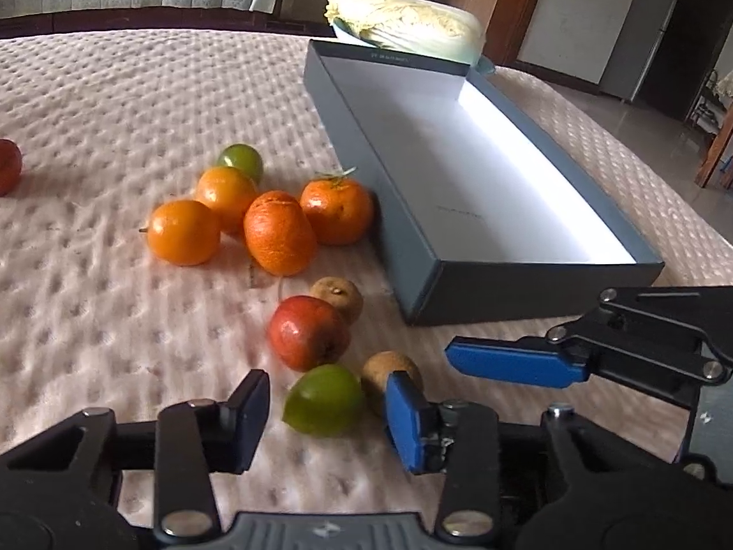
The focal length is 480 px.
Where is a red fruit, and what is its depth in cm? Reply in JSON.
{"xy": [306, 332], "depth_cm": 17.5}
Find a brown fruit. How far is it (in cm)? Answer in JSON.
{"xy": [338, 292], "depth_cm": 20.0}
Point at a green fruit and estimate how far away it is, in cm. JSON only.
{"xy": [324, 401], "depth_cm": 16.1}
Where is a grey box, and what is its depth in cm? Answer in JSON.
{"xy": [490, 226], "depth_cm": 29.5}
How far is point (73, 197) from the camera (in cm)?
23.9
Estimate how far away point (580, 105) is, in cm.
247.0
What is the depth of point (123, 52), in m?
0.403
